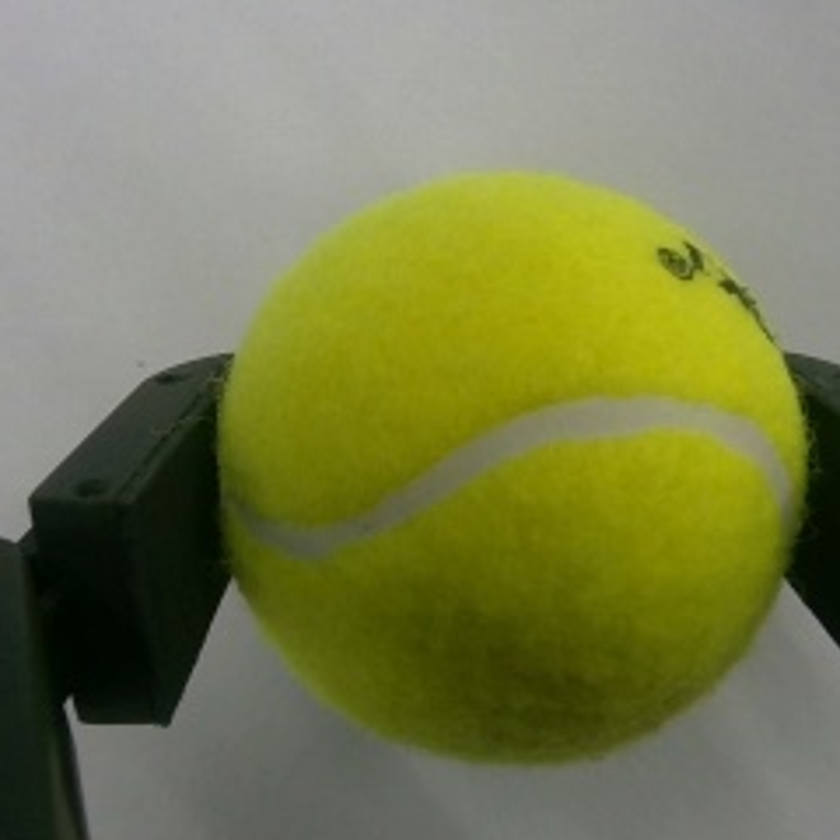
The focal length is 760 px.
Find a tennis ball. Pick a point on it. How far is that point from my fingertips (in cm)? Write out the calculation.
Where the fingertips would meet: pixel (503, 463), depth ≈ 11.2 cm
Tennis ball: pixel (512, 425), depth ≈ 6.5 cm
Ahead = object depth - fingertip depth = 6.5 - 11.2 = -4.7 cm
Right of the fingertips ≈ -0.3 cm
Down from the fingertips ≈ -0.6 cm
Distance = √(ahead² + right² + down²) = √((-4.7)² + (-0.3)² + (-0.6)²) = 4.7 cm
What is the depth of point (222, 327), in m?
0.134
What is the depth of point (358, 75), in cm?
13.1
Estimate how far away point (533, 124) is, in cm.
13.0
